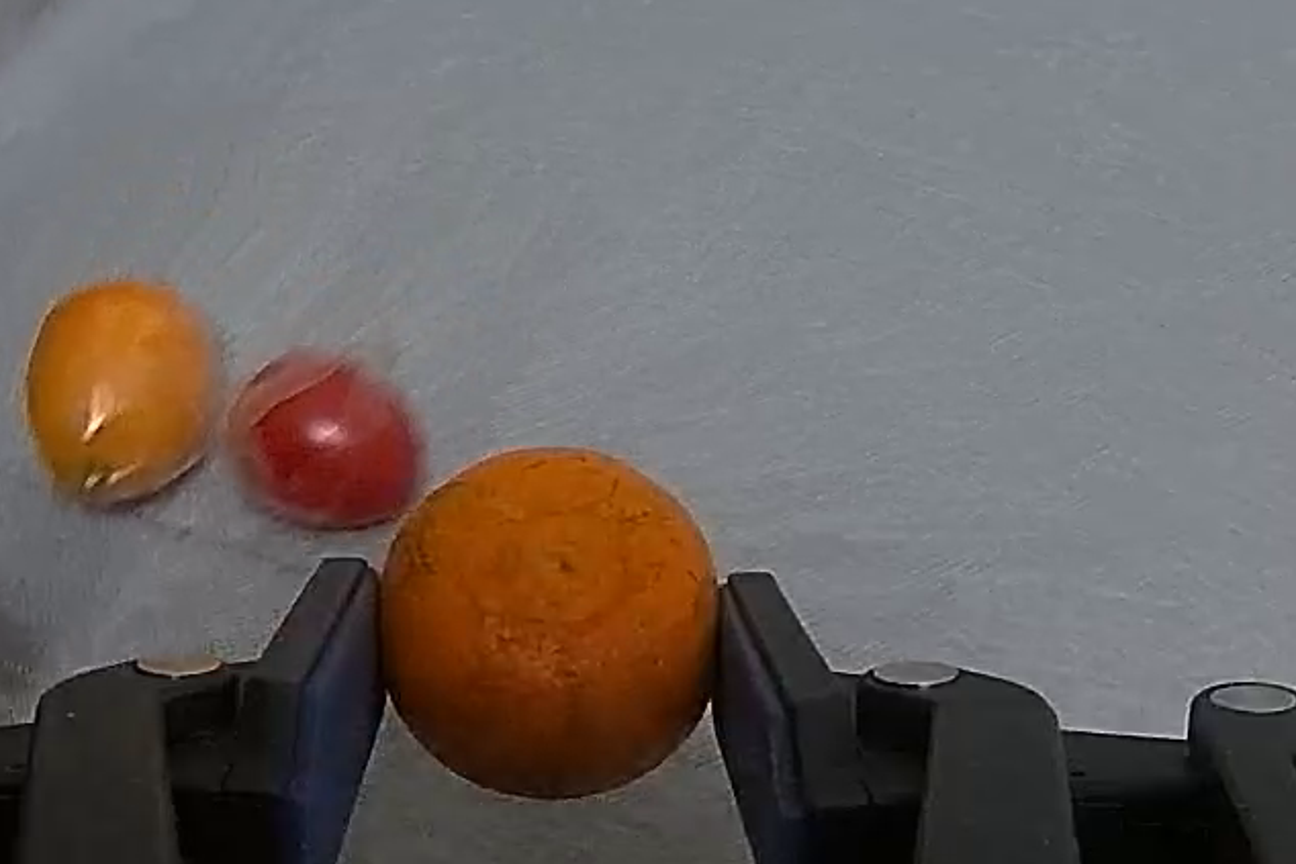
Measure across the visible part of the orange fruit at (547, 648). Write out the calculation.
Physical span ≈ 3.3 cm
Edge pixels: (547, 450), (547, 797)
Span in pixels = 797 − 450 = 347 px
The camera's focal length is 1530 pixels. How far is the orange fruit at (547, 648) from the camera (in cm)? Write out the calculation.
Distance = focal length × physical span ÷ span in pixels = 1530 × 3.3 ÷ 347 = 14.6 cm
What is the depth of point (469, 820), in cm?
21.8
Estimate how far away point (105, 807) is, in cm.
8.0
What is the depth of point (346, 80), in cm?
35.0
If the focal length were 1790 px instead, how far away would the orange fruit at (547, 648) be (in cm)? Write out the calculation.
Distance = focal length × physical span ÷ span in pixels = 1790 × 3.3 ÷ 347 = 17.0 cm
